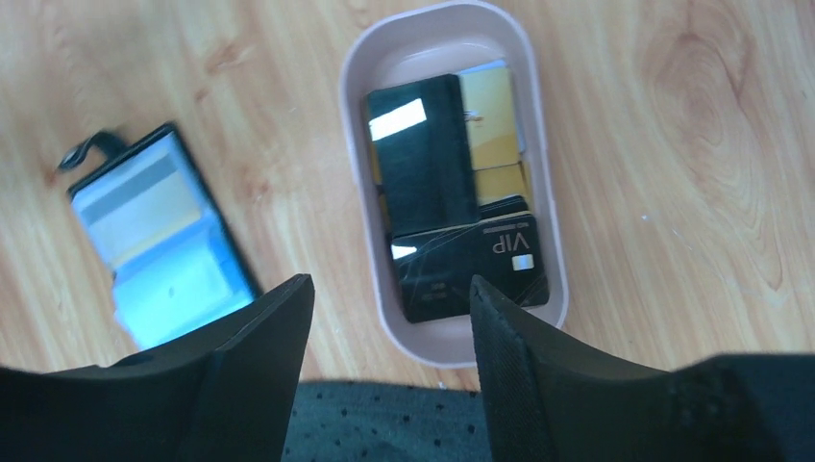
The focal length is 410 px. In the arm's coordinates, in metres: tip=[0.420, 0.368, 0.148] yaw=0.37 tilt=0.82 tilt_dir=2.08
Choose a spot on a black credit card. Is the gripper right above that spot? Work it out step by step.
Black credit card: at (490, 249)
Going straight down, the gripper lands at: (420, 251)
Offset right in the image: about 0.041 m
Offset up in the image: about 0.001 m
Image right, in the arm's axes = (cos(yaw), sin(yaw)) = (cos(0.37), sin(0.37)) = (0.932, 0.362)
Image up, in the arm's axes = (-sin(yaw), cos(yaw)) = (-0.362, 0.932)
Move = offset right * image right + offset up * image up = 0.041 * (0.932, 0.362) + 0.001 * (-0.362, 0.932) = (0.038, 0.016) m
Goal = tip + move = (0.420, 0.368) + (0.038, 0.016) = (0.458, 0.384) m
Length of the move = sqrt(0.038^2 + 0.016^2) = 0.041 m
Lined up (within 0.02 m)? 0.041 >= 0.02, so no
